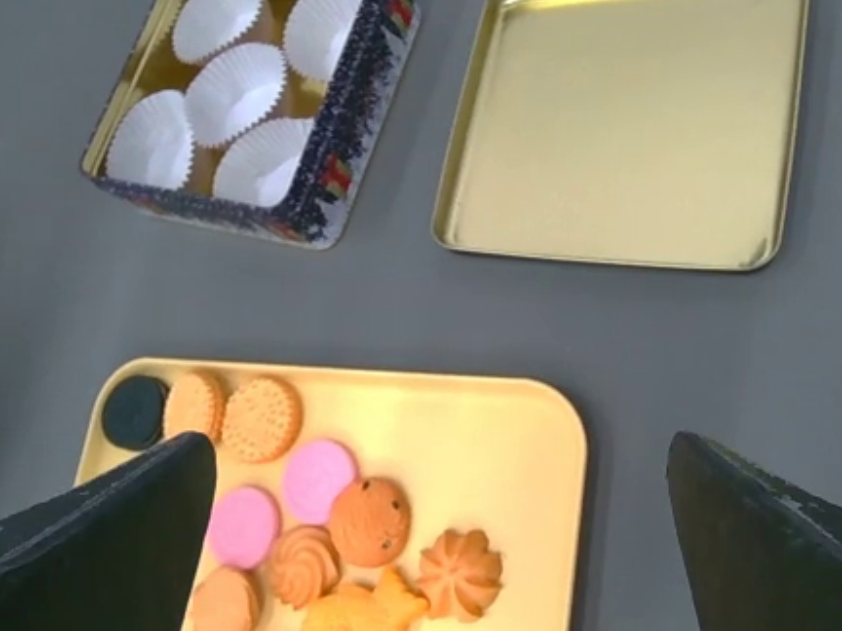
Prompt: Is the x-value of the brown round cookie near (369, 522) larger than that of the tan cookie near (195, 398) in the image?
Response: yes

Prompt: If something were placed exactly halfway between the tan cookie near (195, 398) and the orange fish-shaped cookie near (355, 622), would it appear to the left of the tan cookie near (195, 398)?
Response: no

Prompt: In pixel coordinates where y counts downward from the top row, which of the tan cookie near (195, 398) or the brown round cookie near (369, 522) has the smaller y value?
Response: the tan cookie

